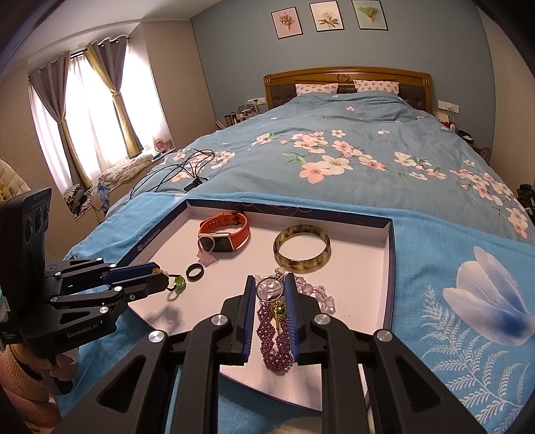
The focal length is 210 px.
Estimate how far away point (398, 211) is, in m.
0.228
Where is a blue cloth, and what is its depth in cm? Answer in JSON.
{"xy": [443, 244], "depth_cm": 17.3}
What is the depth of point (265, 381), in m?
0.123
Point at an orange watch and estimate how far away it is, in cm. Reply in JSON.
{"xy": [210, 241], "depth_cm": 23.3}
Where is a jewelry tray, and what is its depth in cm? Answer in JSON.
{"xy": [357, 274], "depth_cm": 18.2}
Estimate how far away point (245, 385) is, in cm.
10.0
